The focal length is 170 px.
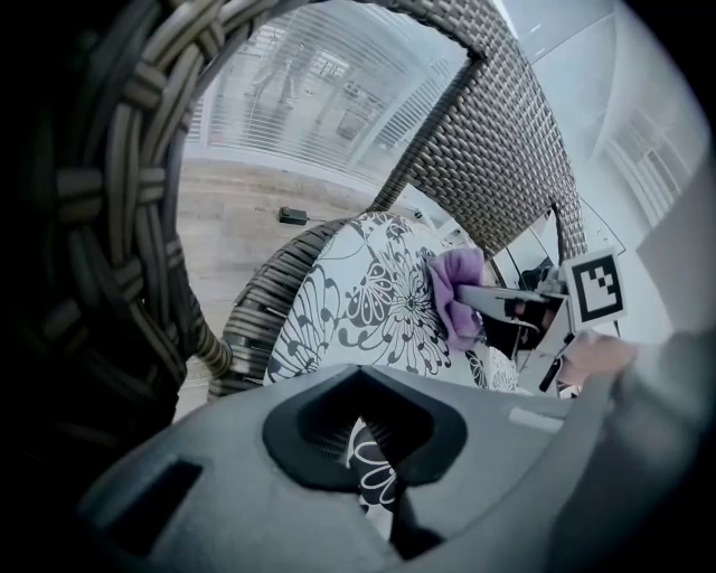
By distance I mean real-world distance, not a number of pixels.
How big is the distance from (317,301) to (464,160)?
23.7 cm

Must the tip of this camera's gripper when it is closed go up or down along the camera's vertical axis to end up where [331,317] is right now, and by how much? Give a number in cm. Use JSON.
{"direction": "up", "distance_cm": 3.2}

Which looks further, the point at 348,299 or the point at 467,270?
the point at 467,270

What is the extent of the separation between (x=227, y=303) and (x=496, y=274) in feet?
10.74

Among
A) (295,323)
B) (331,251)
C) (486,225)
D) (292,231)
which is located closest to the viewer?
(295,323)

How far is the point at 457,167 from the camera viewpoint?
170 millimetres

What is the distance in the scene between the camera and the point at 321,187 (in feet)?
2.55

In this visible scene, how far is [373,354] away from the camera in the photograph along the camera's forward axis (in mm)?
112

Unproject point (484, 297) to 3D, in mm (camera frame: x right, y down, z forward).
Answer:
(132, 14, 152)

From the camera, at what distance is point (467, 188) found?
0.641 ft

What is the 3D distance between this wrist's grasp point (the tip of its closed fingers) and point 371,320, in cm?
2.9

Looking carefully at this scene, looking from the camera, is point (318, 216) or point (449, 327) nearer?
point (449, 327)

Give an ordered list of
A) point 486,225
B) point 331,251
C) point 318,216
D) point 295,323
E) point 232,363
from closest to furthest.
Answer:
point 232,363 < point 295,323 < point 331,251 < point 486,225 < point 318,216

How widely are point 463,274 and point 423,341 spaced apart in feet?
0.32

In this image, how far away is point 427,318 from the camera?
0.15 m

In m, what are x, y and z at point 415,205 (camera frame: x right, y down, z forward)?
(0.474, -0.644, 1.275)

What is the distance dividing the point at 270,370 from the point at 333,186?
0.95m

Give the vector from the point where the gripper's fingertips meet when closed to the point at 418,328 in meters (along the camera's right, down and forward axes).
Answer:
(0.045, -0.015, 0.031)

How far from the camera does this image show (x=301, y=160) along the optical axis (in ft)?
2.33

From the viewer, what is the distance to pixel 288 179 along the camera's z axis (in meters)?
0.68

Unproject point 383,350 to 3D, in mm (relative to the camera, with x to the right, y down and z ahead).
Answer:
(18, 48, 117)

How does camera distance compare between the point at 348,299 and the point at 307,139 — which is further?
the point at 307,139

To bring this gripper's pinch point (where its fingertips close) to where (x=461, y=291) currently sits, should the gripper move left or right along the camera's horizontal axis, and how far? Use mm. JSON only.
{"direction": "right", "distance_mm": 112}

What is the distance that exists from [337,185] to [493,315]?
953 mm

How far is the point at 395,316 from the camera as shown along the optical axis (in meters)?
0.13

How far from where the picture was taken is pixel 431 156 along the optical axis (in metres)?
0.15
